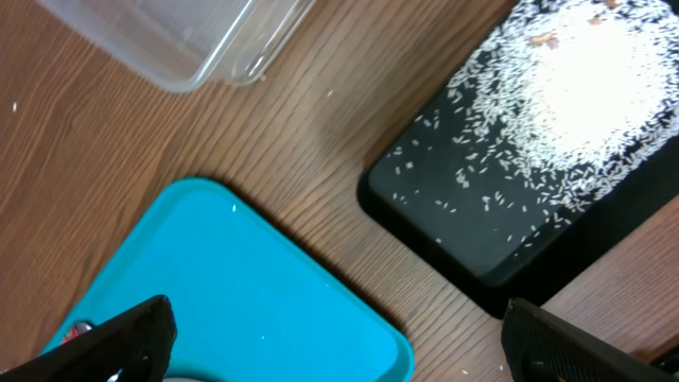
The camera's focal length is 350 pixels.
Question: Measuring x from the photo's centre, increasing to the left, is the black tray near column 526, row 274's horizontal error negative or positive?
Answer: Negative.

Question: Sliding the camera sideways to get the black tray near column 526, row 274 out of the shot quickest, which way should it move, right or left?
Answer: Left.

